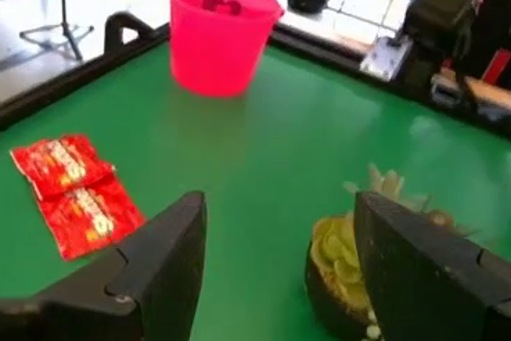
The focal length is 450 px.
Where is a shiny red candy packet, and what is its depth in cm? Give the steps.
Position in the image: (61, 165)
Endpoints: (25, 176), (95, 150)
Apparent size = √((95 − 25)² + (176 − 150)²) = 75 px
Physical size ≈ 6.8 cm
Depth = focal length × physical size / apparent size = 450 × 6.8 / 75 = 40.8 cm
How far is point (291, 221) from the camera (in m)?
0.430
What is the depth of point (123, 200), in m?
0.408
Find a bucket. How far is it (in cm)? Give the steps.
Position in the image: (205, 25)
Endpoints: (170, 38), (268, 33)
Apparent size = √((268 − 170)² + (38 − 33)²) = 98 px
Physical size ≈ 12.2 cm
Depth = focal length × physical size / apparent size = 450 × 12.2 / 98 = 56.0 cm
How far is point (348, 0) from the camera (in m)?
3.306
